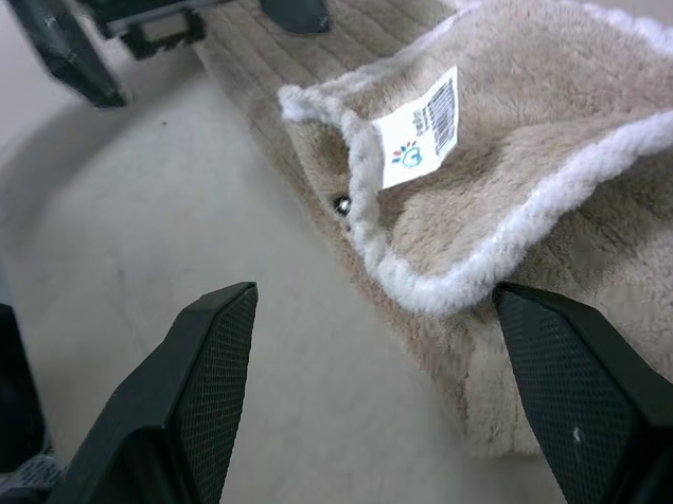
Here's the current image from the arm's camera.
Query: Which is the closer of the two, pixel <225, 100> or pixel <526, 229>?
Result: pixel <526, 229>
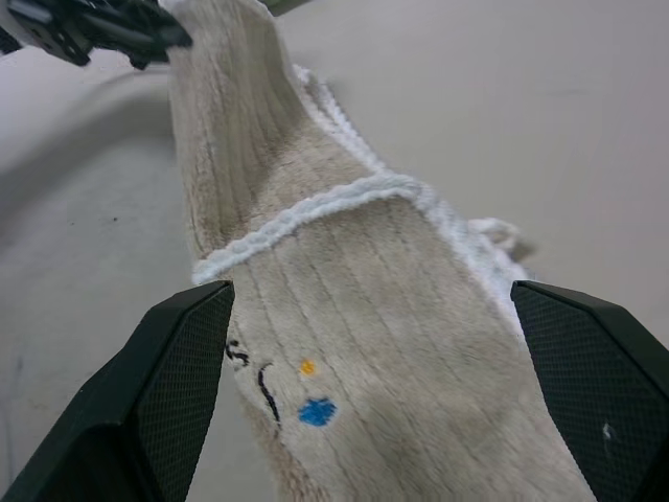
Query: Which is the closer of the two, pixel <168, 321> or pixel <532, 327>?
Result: pixel <168, 321>
